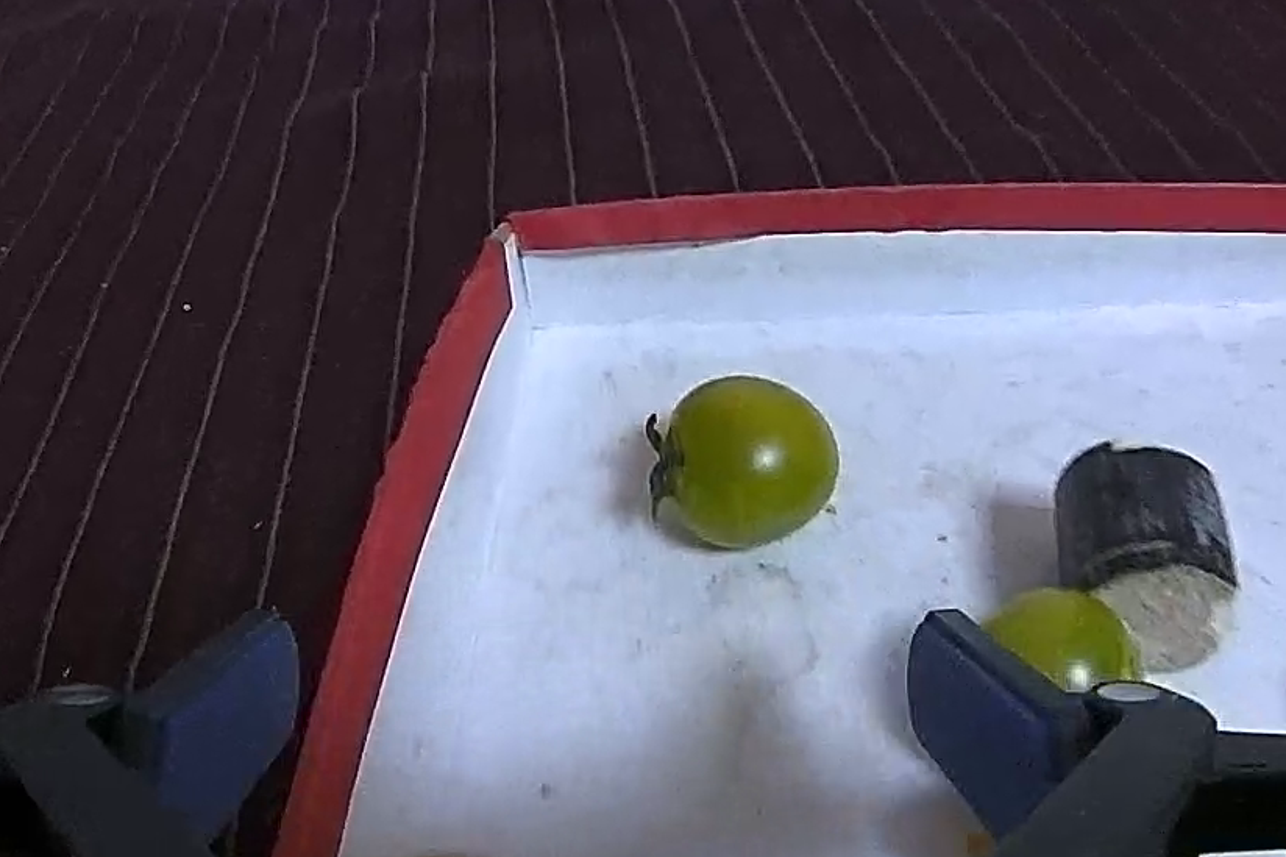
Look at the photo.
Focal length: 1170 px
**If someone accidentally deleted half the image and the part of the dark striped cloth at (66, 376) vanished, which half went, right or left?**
Left

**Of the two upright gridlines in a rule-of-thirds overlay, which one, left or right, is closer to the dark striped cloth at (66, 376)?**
Left

